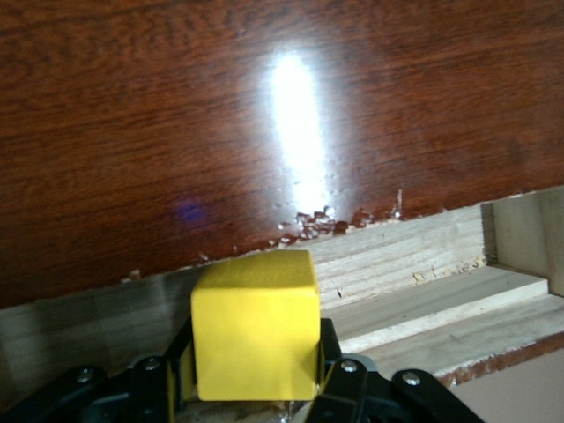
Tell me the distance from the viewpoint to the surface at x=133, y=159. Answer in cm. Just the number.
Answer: 10.1
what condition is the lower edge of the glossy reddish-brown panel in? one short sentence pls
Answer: The edge is chipped and rough.
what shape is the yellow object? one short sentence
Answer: It looks like a cube with slightly rounded edges.
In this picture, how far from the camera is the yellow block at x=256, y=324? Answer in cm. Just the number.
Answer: 13.0
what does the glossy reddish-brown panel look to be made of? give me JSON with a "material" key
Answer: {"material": "wood"}
